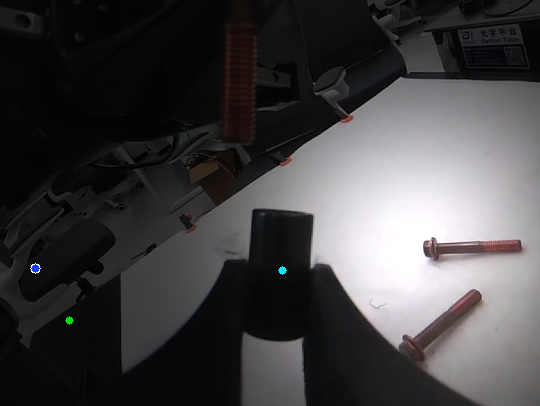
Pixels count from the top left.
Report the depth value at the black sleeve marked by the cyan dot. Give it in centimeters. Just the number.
10.8

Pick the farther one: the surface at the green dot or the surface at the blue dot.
surface at the blue dot

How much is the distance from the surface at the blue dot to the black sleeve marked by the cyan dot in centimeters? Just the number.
194.4

